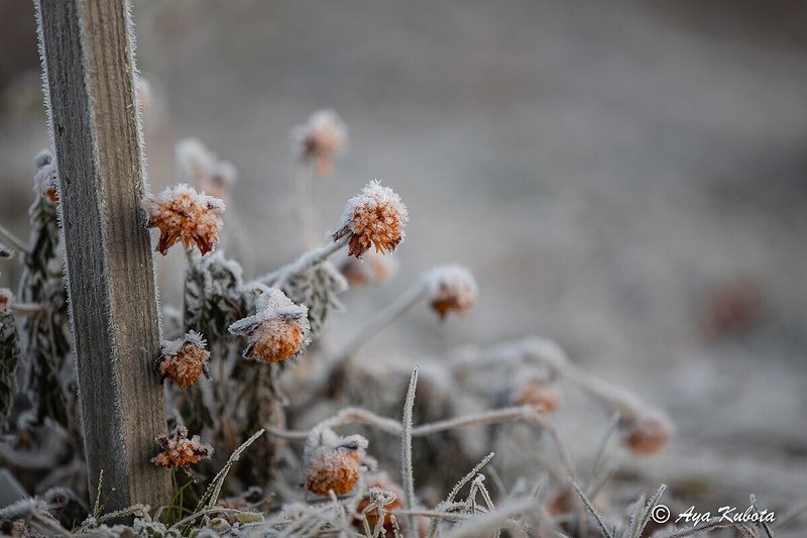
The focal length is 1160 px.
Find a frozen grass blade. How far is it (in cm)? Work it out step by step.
Pixel: (407, 451)
Edges: (409, 532), (415, 366)
Size in the image = sqrt((415 - 409)**2 + (532 - 366)**2) = 166 px
Actual size ~ 5.8 cm
Distance from the camera = focal length * actual size / size in the image = 1160 * 5.8 / 166 = 40.5 cm
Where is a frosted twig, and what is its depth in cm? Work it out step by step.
Pixel: (416, 430)
Edges: (266, 428), (545, 418)
Size in the image = sqrt((545 - 266)**2 + (428 - 418)**2) = 279 px
Actual size ~ 10.9 cm
Distance from the camera = focal length * actual size / size in the image = 1160 * 10.9 / 279 = 45.3 cm
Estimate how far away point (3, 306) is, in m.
0.410
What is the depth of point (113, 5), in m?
0.377
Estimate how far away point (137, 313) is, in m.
0.394
